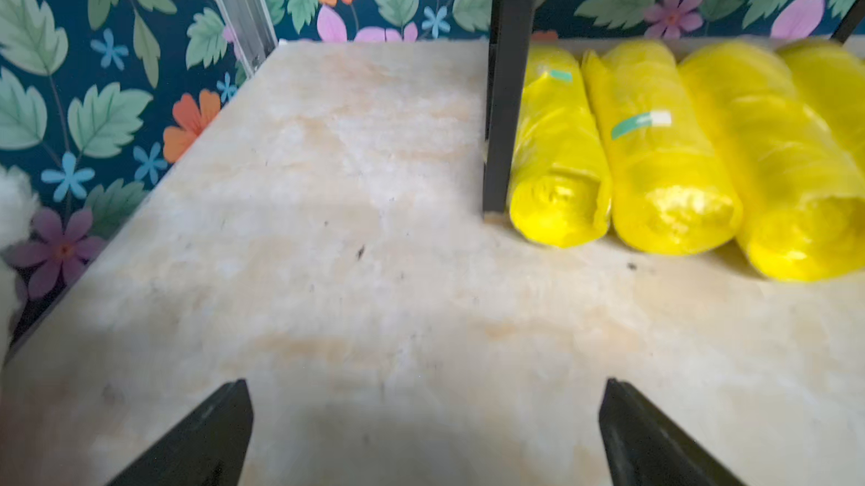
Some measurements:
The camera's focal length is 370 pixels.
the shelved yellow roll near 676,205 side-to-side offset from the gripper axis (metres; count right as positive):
0.11
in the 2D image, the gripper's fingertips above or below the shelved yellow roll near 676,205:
below
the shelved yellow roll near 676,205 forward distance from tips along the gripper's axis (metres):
0.09
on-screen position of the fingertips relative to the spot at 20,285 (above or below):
below
